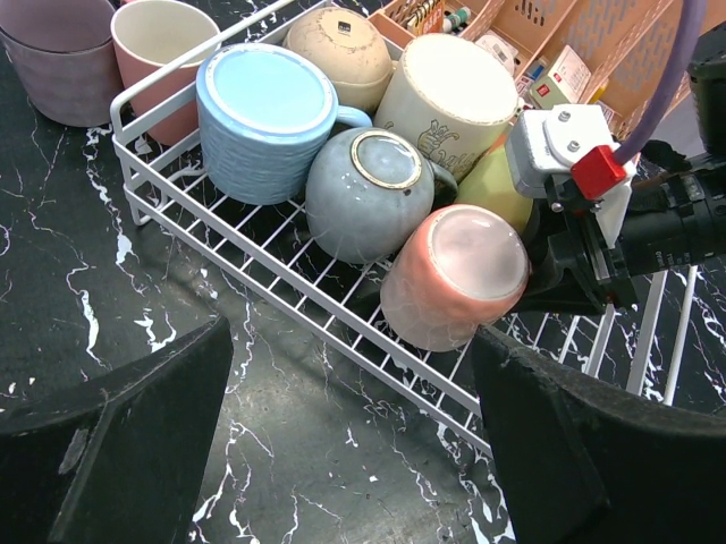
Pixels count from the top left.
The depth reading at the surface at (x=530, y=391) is 10 cm.
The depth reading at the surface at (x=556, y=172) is 22 cm.
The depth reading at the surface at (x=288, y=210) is 43 cm.
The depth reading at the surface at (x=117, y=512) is 8 cm.
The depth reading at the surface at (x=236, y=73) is 31 cm.
